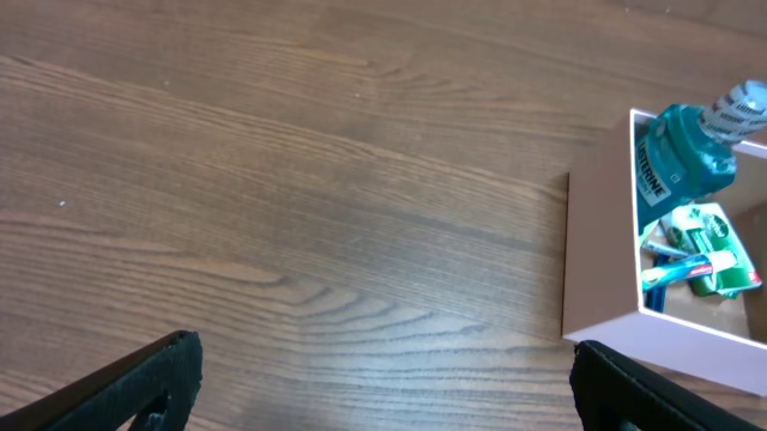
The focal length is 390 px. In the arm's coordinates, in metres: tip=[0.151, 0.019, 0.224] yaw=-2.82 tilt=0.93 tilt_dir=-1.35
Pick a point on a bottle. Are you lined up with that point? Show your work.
Bottle: pixel (686, 157)
Spot straight below the gripper: (343, 393)
Gap right in the image ≈ 0.245 m
Gap up in the image ≈ 0.161 m
Image right, in the arm's axes = (cos(yaw), sin(yaw)) = (cos(-2.82), sin(-2.82)) = (-0.949, -0.316)
Image up, in the arm's axes = (-sin(yaw), cos(yaw)) = (0.316, -0.949)
Move = gap right · image right + gap up · image up = 0.245 · (-0.949, -0.316) + 0.161 · (0.316, -0.949) = (-0.182, -0.230) m
New position = tip + move = (0.151, 0.019) + (-0.182, -0.230) = (-0.031, -0.211) m
Distance to move = √((-0.182)² + (-0.230)²) = 0.293 m
Lined up (within 0.02 m)? 0.293 ≥ 0.02, so no
